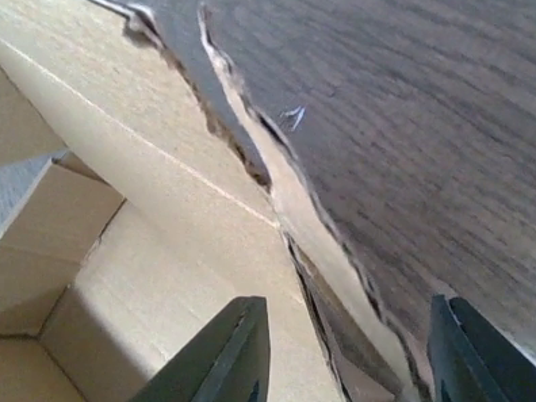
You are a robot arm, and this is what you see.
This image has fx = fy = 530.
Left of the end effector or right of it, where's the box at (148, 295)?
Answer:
left
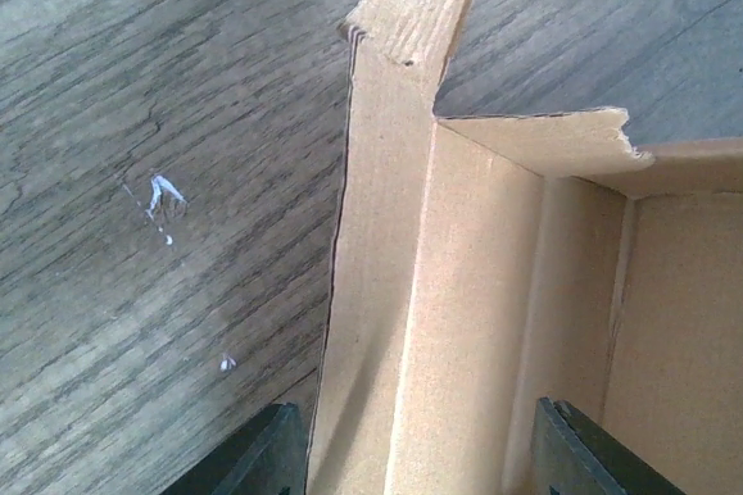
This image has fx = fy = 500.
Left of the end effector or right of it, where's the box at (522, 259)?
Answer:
right
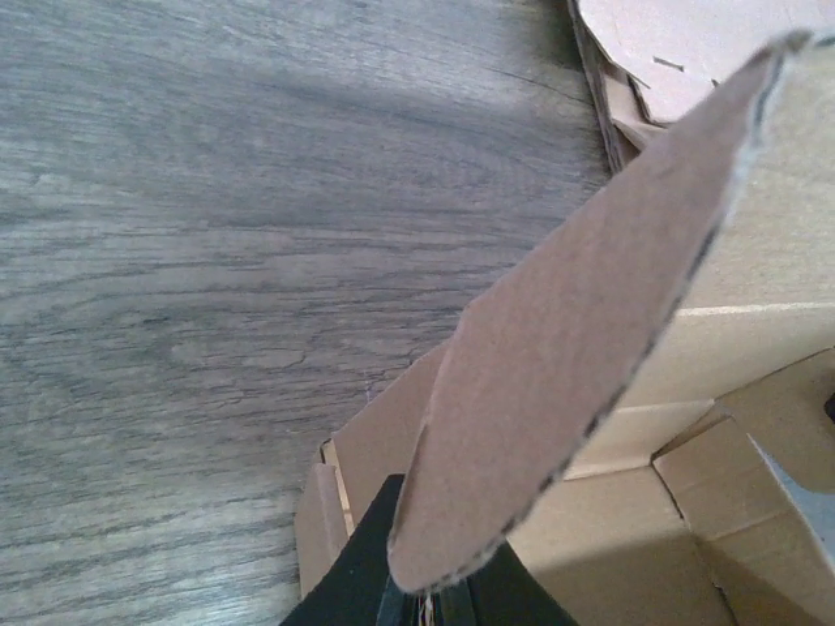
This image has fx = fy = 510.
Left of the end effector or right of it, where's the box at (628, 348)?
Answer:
right
